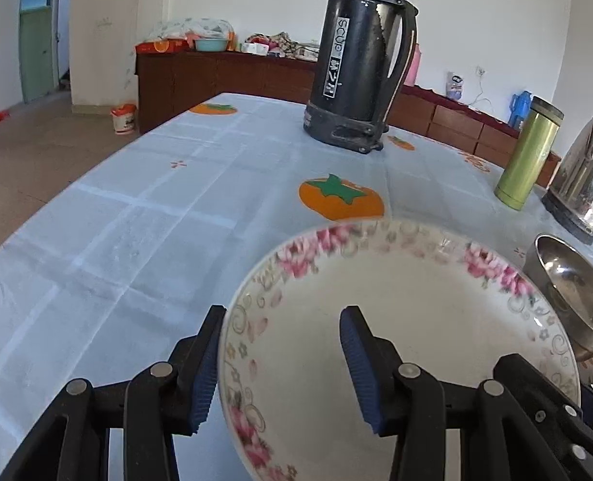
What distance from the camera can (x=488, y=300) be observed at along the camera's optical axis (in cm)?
15.2

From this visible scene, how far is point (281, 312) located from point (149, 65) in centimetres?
262.8

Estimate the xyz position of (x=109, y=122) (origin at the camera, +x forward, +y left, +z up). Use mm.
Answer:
(2538, 1997, 1274)

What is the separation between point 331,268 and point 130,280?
0.427 feet

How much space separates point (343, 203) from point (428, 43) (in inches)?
92.45

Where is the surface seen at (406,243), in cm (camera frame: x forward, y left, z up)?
(17.9, -7.0, -0.2)

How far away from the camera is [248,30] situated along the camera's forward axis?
2.03 meters

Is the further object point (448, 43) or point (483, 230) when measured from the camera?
point (448, 43)

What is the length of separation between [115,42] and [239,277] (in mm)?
3433

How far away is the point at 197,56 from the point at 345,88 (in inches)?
82.48

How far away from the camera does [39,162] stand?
5.819ft

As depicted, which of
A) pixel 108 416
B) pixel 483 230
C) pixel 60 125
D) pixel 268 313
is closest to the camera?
pixel 108 416

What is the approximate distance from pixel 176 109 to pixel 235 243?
8.013 ft

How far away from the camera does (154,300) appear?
16.6 cm

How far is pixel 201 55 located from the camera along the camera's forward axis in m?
1.86

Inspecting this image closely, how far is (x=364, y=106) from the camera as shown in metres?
0.38

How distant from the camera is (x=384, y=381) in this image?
0.246 feet

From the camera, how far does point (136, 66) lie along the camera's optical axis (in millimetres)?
1951

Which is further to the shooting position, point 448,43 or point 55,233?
point 448,43

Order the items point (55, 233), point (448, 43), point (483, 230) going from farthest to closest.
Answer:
point (448, 43), point (483, 230), point (55, 233)

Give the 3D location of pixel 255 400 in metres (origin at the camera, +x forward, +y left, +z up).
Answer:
(0.101, 0.015, -0.061)

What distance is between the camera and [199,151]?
0.34 meters

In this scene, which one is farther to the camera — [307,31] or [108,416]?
[307,31]
